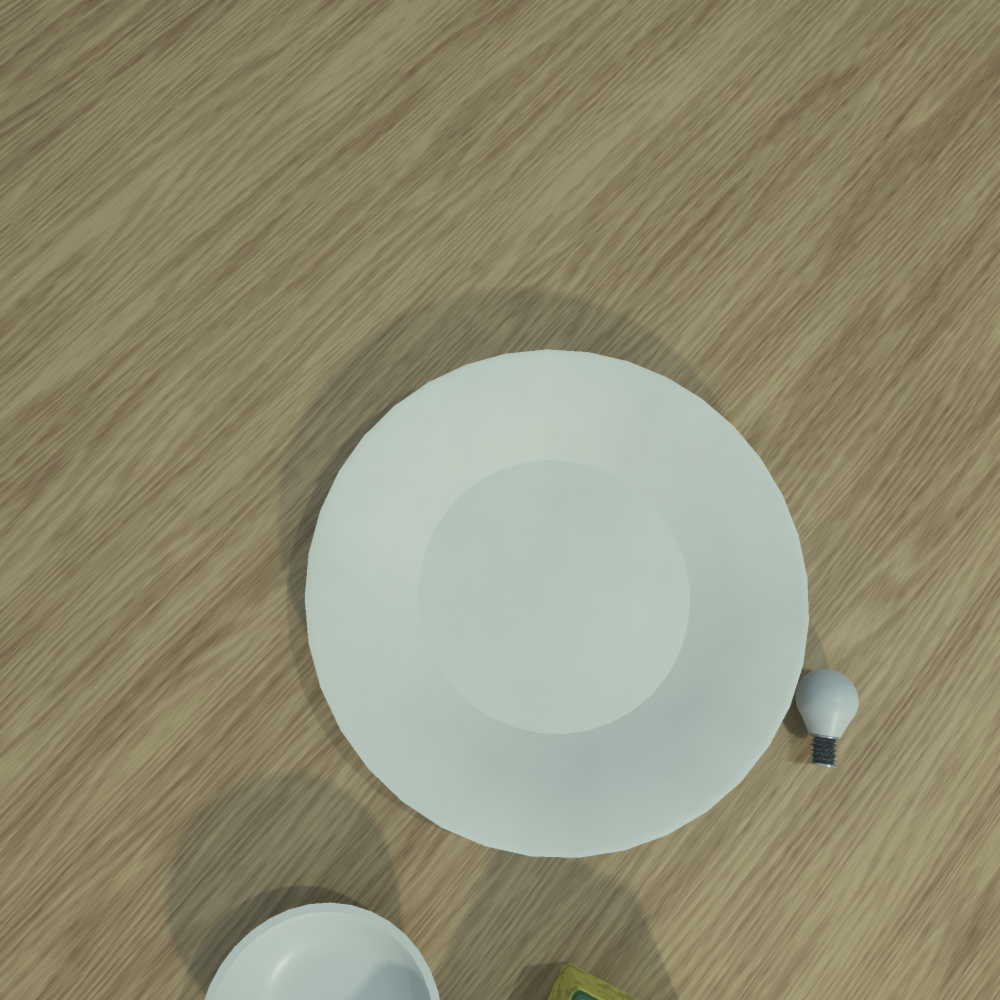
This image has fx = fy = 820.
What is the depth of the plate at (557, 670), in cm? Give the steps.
Physical size: about 20.2 cm
Endpoints: (557, 350), (557, 856)
Size in pixels = 856 - 350 = 506 px
Distance from the camera = focal length * physical size / size in pixels = 820 * 20.2 / 506 = 32.7 cm
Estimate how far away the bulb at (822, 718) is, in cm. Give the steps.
Physical size: about 3.8 cm
Endpoints: (813, 764), (832, 670)
Size in pixels = sqrt((832 - 813)^2 + (764 - 670)^2) = 96 px
Distance from the camera = focal length * physical size / size in pixels = 820 * 3.8 / 96 = 32.5 cm
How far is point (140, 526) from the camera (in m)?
0.348
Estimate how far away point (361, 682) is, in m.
0.323
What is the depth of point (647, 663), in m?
0.345
